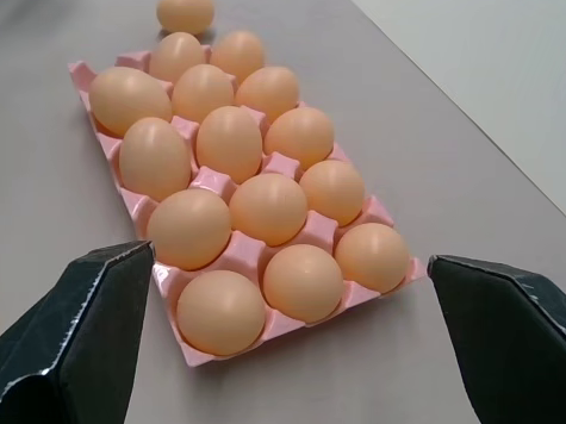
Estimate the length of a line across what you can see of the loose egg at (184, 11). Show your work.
True size ≈ 4.8 cm
Edge pixels: (156, 11), (213, 11)
Size in pixels = 213 - 156 = 57 px
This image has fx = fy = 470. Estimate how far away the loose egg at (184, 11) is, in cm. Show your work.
Distance = focal length * true size / size in pixels = 470 * 4.8 / 57 = 39.6 cm
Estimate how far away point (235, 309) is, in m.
0.206
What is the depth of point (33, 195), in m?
0.280
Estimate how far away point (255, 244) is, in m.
0.240
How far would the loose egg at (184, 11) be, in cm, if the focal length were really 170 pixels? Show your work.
Distance = focal length * true size / size in pixels = 170 * 4.8 / 57 = 14.3 cm
